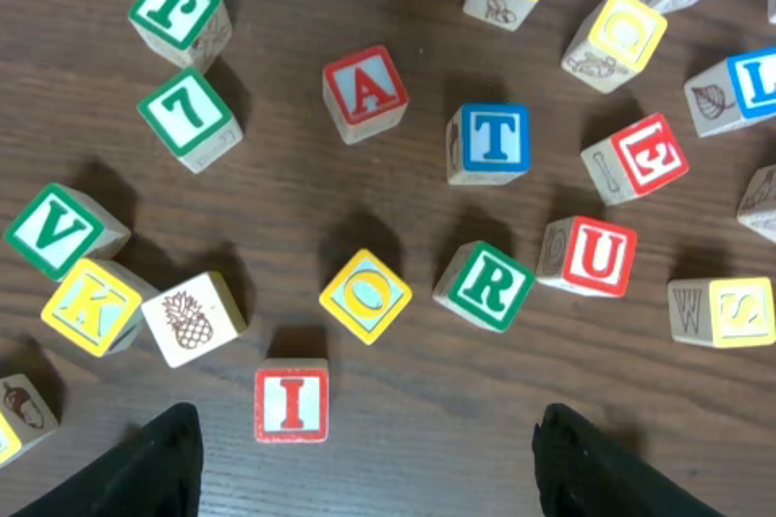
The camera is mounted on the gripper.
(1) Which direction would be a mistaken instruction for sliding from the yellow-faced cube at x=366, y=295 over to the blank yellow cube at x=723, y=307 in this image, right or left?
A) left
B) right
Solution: A
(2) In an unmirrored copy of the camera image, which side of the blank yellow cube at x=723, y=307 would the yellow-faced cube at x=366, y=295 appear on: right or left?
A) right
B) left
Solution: B
